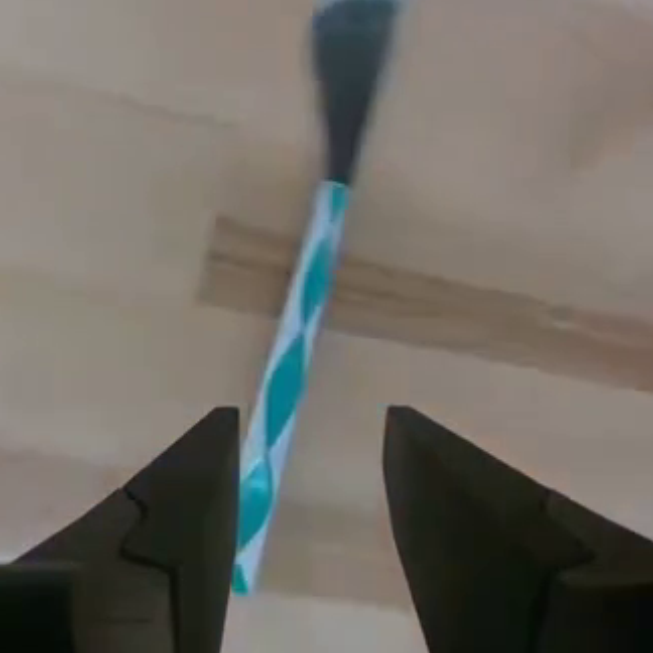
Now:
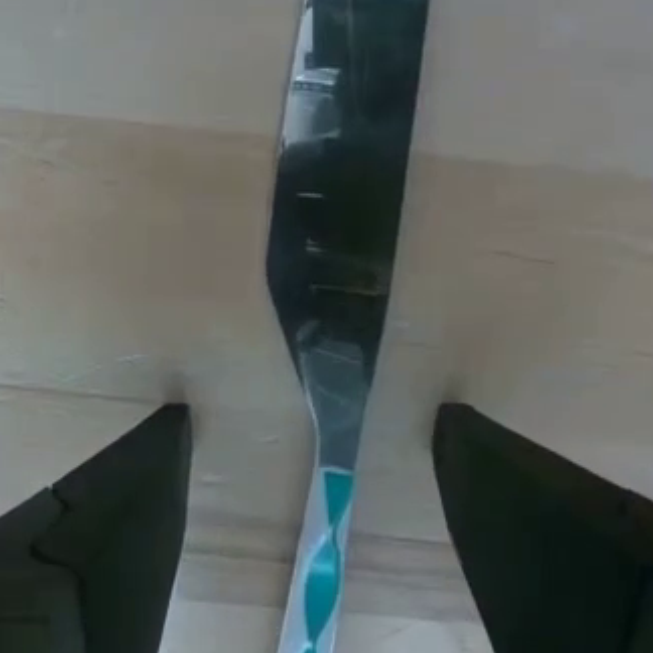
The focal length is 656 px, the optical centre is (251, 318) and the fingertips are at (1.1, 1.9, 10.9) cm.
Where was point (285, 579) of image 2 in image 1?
[280, 295]
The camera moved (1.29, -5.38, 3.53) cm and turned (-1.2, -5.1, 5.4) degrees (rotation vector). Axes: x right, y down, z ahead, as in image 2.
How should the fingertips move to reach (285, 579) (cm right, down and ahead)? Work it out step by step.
In image 1: (280, 295)
Lens distortion: small
With the camera's turn undone = (280, 295) rotated by (1.2, 5.1, -5.4) degrees = (336, 276)
Parallax in y = 276 - 579 = -303 px
Pixels from centre = 276 - 318 = -42 px
Depth = (focal length * move down - pixels from centre * move ahead) / parallax = (656 * (-5.38) - (-42) * 3.53) / (-303) = (-3529.28 - (-148.26)) / (-303) = -3381.02 / (-303) = 11.2 cm
Right of the camera = (x - centre x) * depth / focal length = (285 - 251) * 11.2 / 656 = 0.6 cm
Down from the camera = (y - centre y) * depth / focal length = (579 - 318) * 11.2 / 656 = 4.5 cm
From the fingertips = (right, down, depth) - fingertips = (0.6, 4.5, 11.2) - (1.1, 1.9, 10.9) = (-0.5, 2.6, 0.3) cm
Would closing now pinch that exact spot? no
